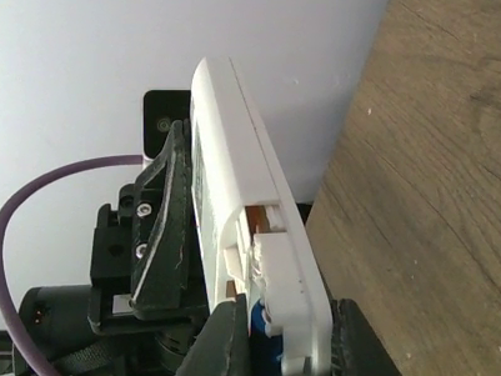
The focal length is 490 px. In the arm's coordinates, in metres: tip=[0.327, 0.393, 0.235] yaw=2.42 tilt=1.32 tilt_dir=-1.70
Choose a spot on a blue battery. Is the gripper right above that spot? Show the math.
Blue battery: at (261, 371)
Spot straight below the gripper: right of the picture
Error right in the picture: about 0.004 m
Error up in the picture: about -0.008 m
Picture right, in the arm's axes = (cos(yaw), sin(yaw)) = (cos(2.42), sin(2.42)) = (-0.751, 0.661)
Picture up, in the arm's axes = (-sin(yaw), cos(yaw)) = (-0.661, -0.751)
Move = error right * picture right + error up * picture up = 0.004 * (-0.751, 0.661) + (-0.008) * (-0.661, -0.751) = (0.002, 0.009) m
Target = tip + move = (0.327, 0.393) + (0.002, 0.009) = (0.329, 0.402) m
Length of the move = sqrt(0.002^2 + 0.009^2) = 0.009 m
Lined up (within 0.02 m)? 0.009 < 0.02, so yes
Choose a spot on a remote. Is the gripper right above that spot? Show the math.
Remote: at (235, 166)
Spot straight below the gripper: right of the picture
Error right in the picture: about -0.008 m
Error up in the picture: about 0.036 m
Picture right, in the arm's axes = (cos(yaw), sin(yaw)) = (cos(2.42), sin(2.42)) = (-0.751, 0.661)
Picture up, in the arm's axes = (-sin(yaw), cos(yaw)) = (-0.661, -0.751)
Move = error right * picture right + error up * picture up = -0.008 * (-0.751, 0.661) + 0.036 * (-0.661, -0.751) = (-0.018, -0.032) m
Target = tip + move = (0.327, 0.393) + (-0.018, -0.032) = (0.309, 0.361) m
Length of the move = sqrt((-0.018)^2 + (-0.032)^2) = 0.037 m
Lined up (within 0.02 m)? 0.037 >= 0.02, so no
